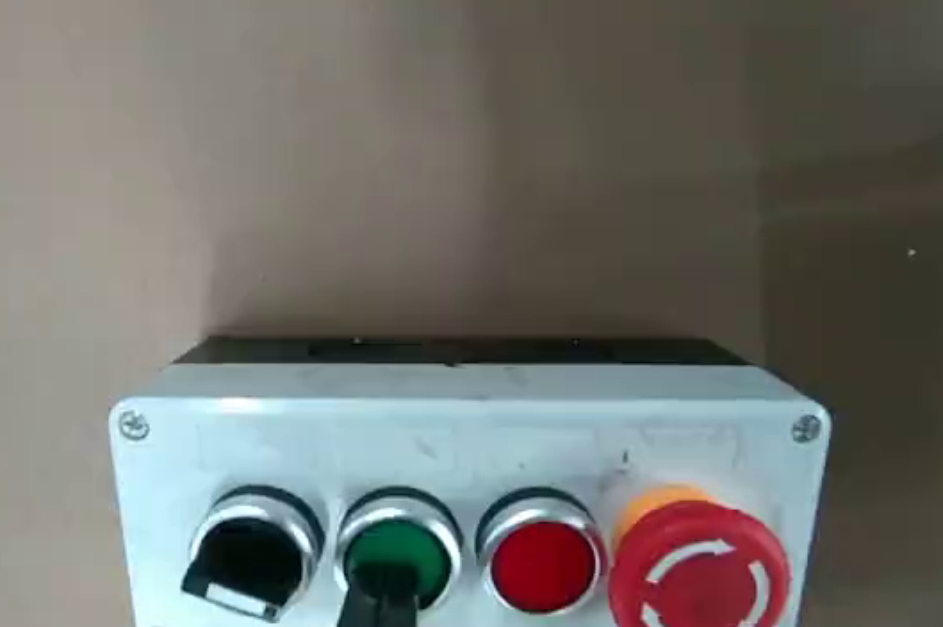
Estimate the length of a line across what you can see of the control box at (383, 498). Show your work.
True span ≈ 16.8 cm
Edge pixels: (117, 497), (816, 502)
Apparent span = √((816 − 117)² + (502 − 497)²) = 699 px
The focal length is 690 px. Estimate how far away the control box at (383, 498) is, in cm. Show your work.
Distance = focal length × true span / apparent span = 690 × 16.8 / 699 = 16.6 cm
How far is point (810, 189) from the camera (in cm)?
20.9
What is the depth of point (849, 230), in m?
0.213
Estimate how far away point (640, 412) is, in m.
0.160
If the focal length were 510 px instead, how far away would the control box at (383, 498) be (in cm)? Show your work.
Distance = focal length × true span / apparent span = 510 × 16.8 / 699 = 12.3 cm
